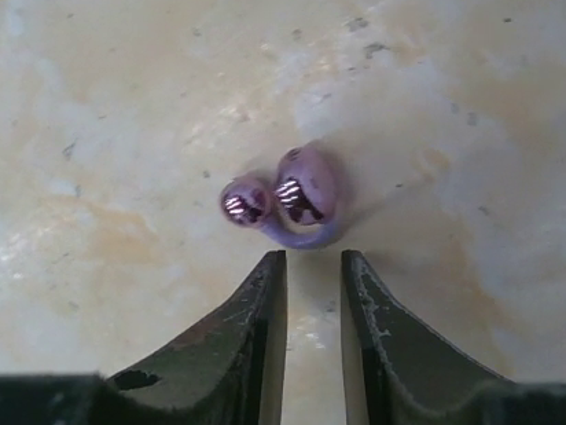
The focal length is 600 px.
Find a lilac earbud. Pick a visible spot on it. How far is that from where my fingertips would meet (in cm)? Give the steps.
Where the fingertips would meet: at (314, 263), depth ≈ 14.9 cm
Lilac earbud: at (302, 194), depth ≈ 14.6 cm
Forward = object depth - fingertip depth = 14.6 - 14.9 = -0.3 cm
Right of the fingertips ≈ -0.3 cm
Down from the fingertips ≈ -1.7 cm
Distance = √(forward² + right² + down²) = √((-0.3)² + (-0.3)² + (-1.7)²) = 1.8 cm
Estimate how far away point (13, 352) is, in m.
0.184
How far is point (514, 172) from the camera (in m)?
0.140
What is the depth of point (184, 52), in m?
0.150
